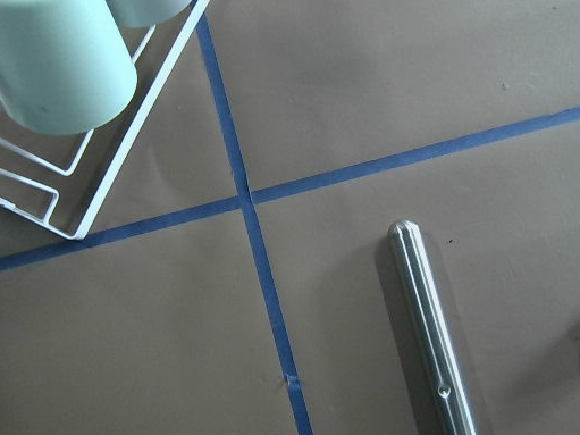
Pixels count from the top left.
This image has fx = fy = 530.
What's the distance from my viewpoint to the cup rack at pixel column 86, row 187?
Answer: 0.391 meters
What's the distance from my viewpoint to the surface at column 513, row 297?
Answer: 0.370 meters
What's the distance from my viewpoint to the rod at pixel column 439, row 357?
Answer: 0.351 meters
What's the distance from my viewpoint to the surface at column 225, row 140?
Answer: 0.392 meters
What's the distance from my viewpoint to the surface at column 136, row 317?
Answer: 0.382 meters
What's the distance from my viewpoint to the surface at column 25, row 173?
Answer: 0.394 meters
